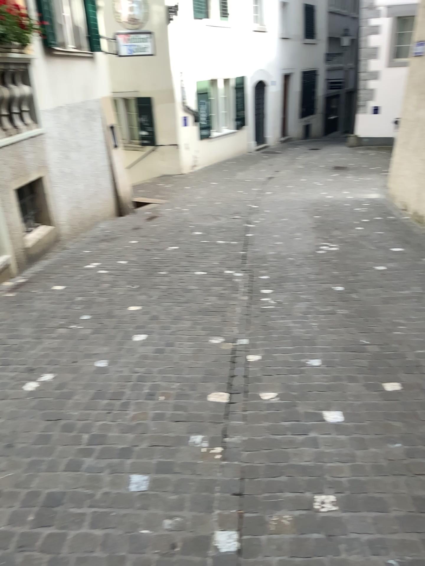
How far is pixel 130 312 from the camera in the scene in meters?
4.18

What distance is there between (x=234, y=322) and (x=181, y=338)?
0.51m

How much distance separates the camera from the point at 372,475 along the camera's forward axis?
83.1 inches

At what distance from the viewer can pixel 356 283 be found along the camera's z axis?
468 cm

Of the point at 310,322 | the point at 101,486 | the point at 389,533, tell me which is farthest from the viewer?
the point at 310,322

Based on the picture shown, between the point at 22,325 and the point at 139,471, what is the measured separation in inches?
85.4

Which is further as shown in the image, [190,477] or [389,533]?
[190,477]

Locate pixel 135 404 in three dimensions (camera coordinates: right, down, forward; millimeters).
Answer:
(-448, 749, 2752)

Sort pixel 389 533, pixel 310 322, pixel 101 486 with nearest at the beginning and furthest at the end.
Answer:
pixel 389 533
pixel 101 486
pixel 310 322

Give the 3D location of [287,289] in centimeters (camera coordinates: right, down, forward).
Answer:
(75, 13, 462)

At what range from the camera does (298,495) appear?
2018 millimetres

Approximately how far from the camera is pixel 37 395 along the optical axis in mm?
2844

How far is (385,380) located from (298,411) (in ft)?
2.16

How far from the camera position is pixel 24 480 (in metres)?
2.15

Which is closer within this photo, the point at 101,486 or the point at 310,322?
the point at 101,486

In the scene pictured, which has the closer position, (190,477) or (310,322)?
(190,477)

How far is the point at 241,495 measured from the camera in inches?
80.4

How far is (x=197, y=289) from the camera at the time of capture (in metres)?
4.73

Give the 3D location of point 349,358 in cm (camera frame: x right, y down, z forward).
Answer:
(94, 56, 321)

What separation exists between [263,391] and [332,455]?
69cm

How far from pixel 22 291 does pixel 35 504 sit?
3.09 m

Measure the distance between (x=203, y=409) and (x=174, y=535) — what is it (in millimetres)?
901

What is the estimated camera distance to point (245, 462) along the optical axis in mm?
2250
